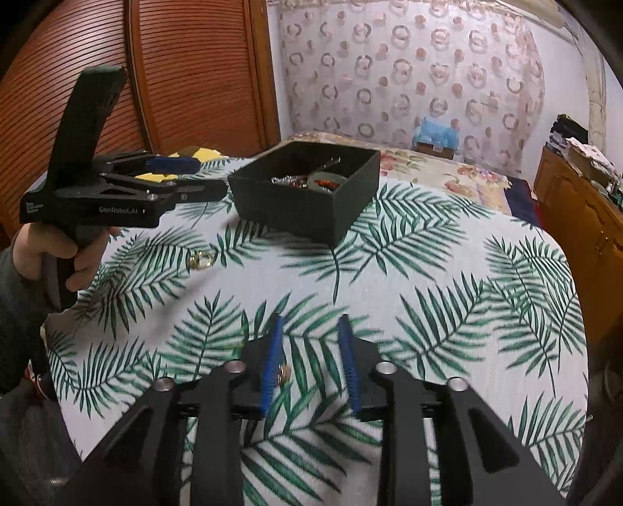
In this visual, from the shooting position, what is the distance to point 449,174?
0.978 m

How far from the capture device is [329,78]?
1.636m

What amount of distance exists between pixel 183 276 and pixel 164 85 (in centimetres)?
96.1

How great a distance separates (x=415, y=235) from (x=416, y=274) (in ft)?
0.179

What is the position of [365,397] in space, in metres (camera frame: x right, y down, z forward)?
(0.018, 0.043, 0.067)

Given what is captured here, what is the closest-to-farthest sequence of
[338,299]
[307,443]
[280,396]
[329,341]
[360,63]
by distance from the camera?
1. [307,443]
2. [280,396]
3. [329,341]
4. [338,299]
5. [360,63]

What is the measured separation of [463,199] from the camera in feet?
0.863

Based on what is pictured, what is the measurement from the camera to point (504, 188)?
87.9cm

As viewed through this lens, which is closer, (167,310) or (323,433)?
(323,433)

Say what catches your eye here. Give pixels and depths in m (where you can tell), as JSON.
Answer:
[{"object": "box", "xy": [288, 210], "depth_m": 0.220}, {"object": "slatted wooden door", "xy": [78, 78]}, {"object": "ring", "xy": [201, 259]}]

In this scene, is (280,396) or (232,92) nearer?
(280,396)

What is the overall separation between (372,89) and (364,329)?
82.79 inches

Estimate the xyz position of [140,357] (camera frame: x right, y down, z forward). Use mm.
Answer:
(-139, 77, 148)

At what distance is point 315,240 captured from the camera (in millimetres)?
228

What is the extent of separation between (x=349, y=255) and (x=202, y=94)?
3.656 ft

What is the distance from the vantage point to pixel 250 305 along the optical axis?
18.2 cm

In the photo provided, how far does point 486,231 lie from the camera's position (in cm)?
21.9

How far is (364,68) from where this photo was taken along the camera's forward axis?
1457 millimetres
